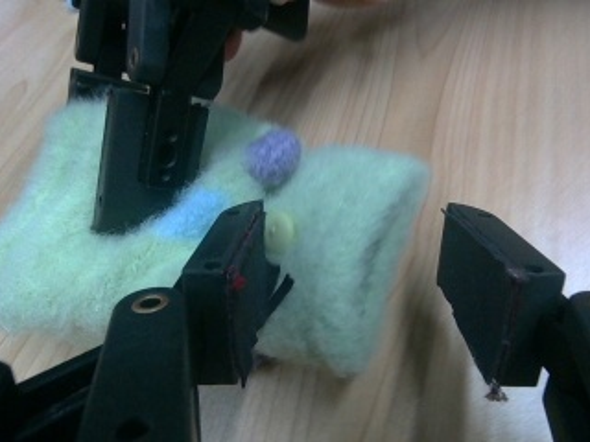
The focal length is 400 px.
The depth offset of the spot at 482,207 relative to the spot at 318,317 is 3.2 cm.
The z-distance from the camera to the spot at 236,120 is 13.9 cm.
The scene depth at the spot at 393,275 is 11.8 cm.
The camera is separated from the spot at 170,72 by 10.8 cm.
Seen from the camera, the spot at 34,363 lies at a depth of 13.3 cm.
Taking depth into account, the spot at 399,312 and the spot at 318,317 are 3.1 cm apart.
The camera sees the spot at 399,312 at a depth of 11.4 cm.
